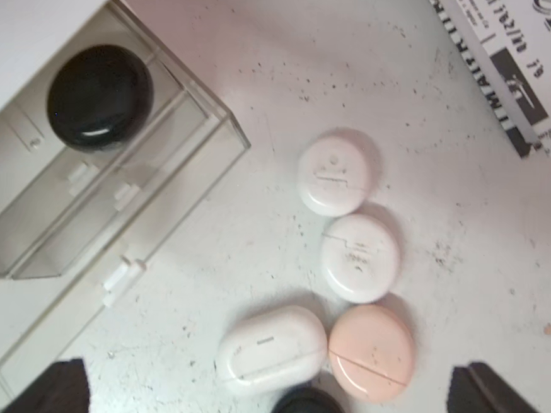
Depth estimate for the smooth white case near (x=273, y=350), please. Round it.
~25 cm
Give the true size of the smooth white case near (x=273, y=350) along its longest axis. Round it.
~7 cm
